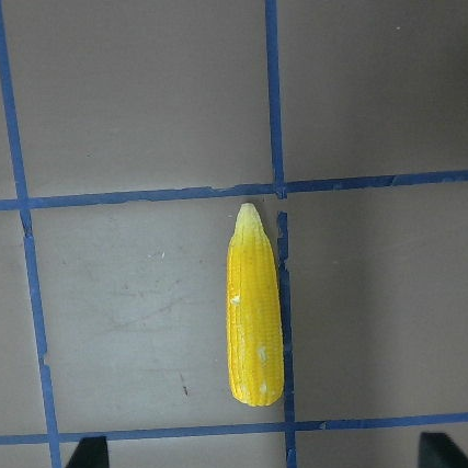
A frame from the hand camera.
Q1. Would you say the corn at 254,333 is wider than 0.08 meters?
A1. no

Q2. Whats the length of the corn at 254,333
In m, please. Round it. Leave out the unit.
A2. 0.18

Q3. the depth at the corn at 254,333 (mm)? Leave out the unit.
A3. 443

